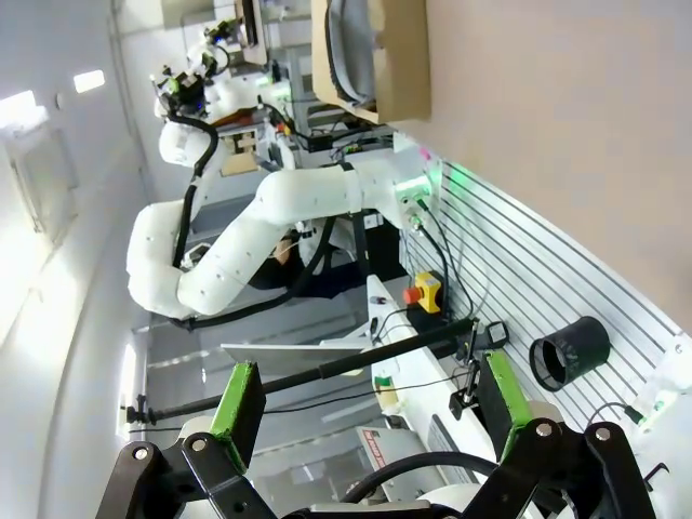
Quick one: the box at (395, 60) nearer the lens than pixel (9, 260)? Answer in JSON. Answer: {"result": true}
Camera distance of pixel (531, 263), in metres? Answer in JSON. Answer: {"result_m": 0.619}
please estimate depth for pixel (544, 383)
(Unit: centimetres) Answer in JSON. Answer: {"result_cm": 50.2}
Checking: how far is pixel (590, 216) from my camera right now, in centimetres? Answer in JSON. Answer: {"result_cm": 31.1}
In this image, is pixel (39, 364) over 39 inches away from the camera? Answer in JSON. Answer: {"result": true}
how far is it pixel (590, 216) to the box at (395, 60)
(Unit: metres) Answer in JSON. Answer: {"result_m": 0.324}
